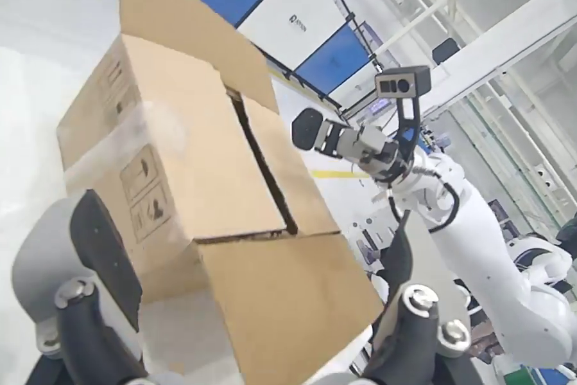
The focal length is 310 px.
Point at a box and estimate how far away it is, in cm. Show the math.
Position in the image: (176, 130)
Edges: (111, 45), (328, 360)
Size in the image = √((328 - 111)² + (360 - 45)²) = 383 px
Real size ≈ 35.9 cm
Depth = focal length · real size / size in the image = 310 · 35.9 / 383 = 29.1 cm
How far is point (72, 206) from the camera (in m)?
0.098
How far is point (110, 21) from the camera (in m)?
1.721
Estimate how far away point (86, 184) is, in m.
0.319
